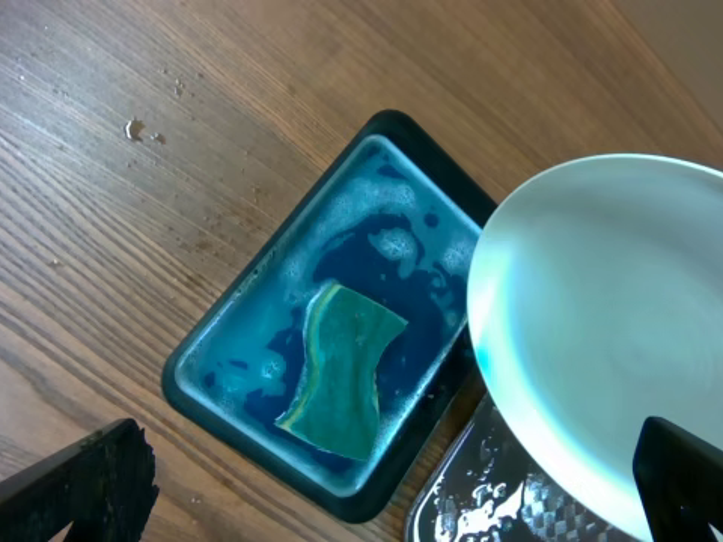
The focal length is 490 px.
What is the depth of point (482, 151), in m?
0.456
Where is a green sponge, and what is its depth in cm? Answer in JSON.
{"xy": [344, 374], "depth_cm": 37.9}
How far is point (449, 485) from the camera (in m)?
0.414
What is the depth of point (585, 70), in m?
0.516
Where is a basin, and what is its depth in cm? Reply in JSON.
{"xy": [234, 339], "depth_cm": 35.3}
